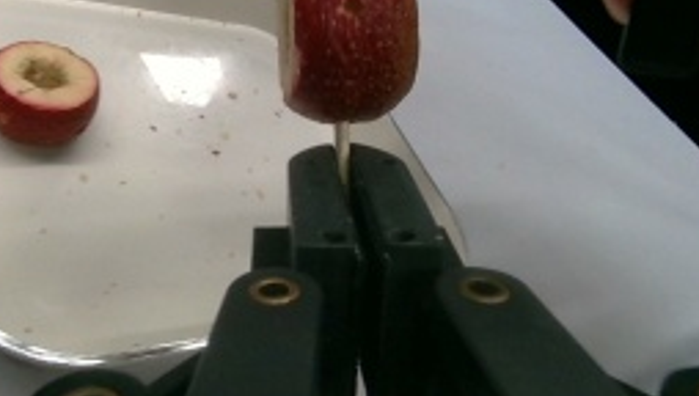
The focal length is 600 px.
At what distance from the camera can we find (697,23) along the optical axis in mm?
156

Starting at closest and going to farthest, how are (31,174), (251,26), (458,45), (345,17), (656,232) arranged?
1. (345,17)
2. (31,174)
3. (251,26)
4. (656,232)
5. (458,45)

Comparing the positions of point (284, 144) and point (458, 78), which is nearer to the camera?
point (284, 144)

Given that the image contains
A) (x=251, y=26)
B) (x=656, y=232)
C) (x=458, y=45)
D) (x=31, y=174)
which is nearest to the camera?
(x=31, y=174)

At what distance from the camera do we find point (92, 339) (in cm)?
13.0

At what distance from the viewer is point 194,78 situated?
8.09 inches

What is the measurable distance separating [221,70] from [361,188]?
0.483ft

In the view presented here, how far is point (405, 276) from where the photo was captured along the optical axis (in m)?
0.071

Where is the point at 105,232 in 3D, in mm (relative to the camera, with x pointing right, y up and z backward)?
(-63, -9, -148)

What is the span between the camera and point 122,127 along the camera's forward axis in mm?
173

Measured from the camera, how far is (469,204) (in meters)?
0.250

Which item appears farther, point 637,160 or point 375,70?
point 637,160

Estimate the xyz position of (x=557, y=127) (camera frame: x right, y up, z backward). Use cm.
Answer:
(11.5, 4.0, -35.0)

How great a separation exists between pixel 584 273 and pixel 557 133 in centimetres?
10.9

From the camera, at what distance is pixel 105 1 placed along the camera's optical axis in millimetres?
206

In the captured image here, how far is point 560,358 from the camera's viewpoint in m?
0.058

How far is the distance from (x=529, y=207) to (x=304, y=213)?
0.700ft

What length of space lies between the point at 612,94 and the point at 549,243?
22.1cm

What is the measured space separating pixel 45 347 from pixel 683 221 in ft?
1.102

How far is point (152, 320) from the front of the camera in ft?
0.462

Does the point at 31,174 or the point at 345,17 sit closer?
the point at 345,17

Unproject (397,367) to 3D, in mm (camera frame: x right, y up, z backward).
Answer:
(5, -20, -73)

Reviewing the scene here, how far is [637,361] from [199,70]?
196mm
